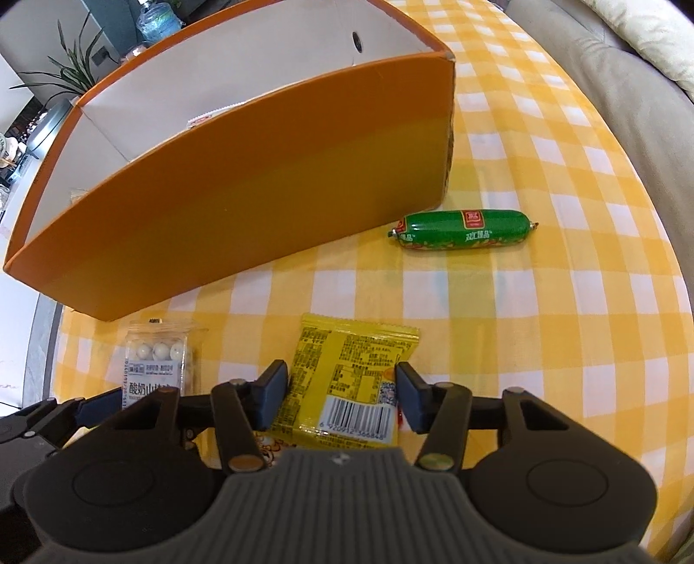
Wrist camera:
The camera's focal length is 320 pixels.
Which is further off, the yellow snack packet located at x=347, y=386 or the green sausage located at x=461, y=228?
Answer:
the green sausage
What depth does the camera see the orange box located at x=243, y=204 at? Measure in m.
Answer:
0.159 meters
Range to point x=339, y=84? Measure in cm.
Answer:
11.1 centimeters
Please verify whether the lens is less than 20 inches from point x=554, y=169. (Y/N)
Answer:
Y
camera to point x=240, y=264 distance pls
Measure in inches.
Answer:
8.2 inches
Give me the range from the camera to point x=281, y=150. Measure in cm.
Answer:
13.5 centimeters
